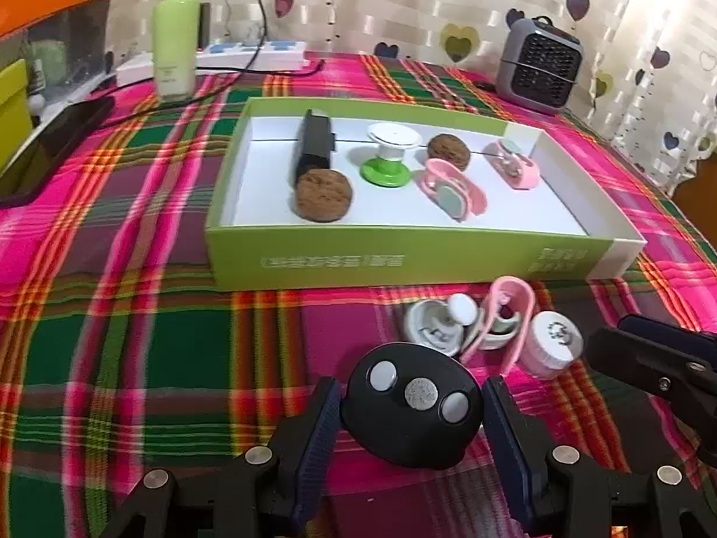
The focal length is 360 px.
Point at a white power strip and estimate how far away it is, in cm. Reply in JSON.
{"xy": [279, 55], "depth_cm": 34.1}
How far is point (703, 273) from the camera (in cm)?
27.2
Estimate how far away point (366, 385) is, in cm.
11.3
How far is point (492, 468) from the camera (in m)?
0.120
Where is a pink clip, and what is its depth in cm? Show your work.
Location: (441, 179)
Endpoints: (425, 167), (478, 214)
Size in pixels = sqrt((478 - 425)**2 + (214 - 167)**2) = 71 px
Actual size ~ 4.4 cm
Depth = focal length * actual size / size in pixels = 360 * 4.4 / 71 = 22.3 cm
